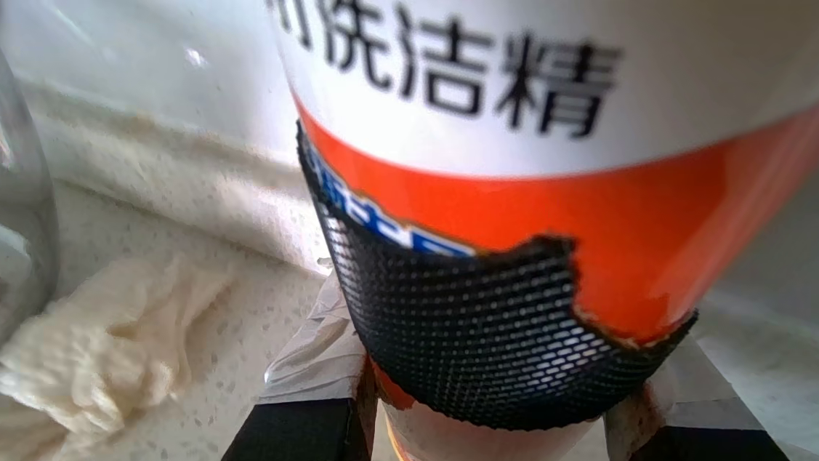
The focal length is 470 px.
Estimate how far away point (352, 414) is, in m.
0.082
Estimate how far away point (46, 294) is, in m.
0.168
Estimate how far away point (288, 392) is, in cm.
8.6
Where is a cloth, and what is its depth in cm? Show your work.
Position in the image: (91, 358)
Edge pixels: (55, 303), (129, 415)
Size in the image = √((129 - 55)² + (415 - 303)²) = 134 px
True size ≈ 4.3 cm
Distance = focal length · true size / size in the image = 470 · 4.3 / 134 = 15.1 cm
